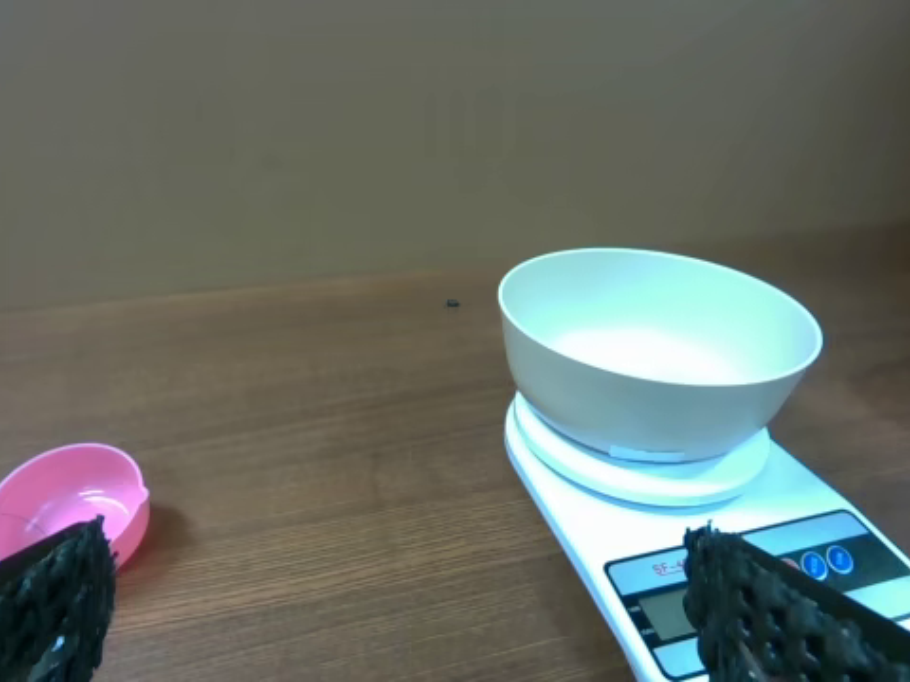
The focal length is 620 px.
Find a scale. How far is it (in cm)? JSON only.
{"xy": [607, 499], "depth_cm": 31.6}
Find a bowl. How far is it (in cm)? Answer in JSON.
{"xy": [662, 349], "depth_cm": 40.7}
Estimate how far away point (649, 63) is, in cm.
60.3
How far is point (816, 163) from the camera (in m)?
0.708
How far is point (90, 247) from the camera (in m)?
0.561
